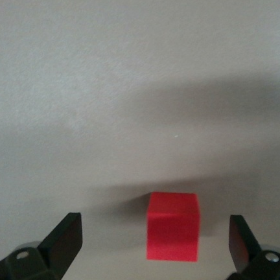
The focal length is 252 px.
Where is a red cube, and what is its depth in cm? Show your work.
Pixel: (173, 227)
Endpoints: (171, 260), (174, 193)
Size in pixels = √((174 - 171)² + (260 - 193)²) = 67 px
Physical size ≈ 4.5 cm
Depth = focal length × physical size / size in pixels = 252 × 4.5 / 67 = 16.9 cm
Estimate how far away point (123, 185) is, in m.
0.191
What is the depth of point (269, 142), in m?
0.183
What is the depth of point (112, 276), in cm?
20.4
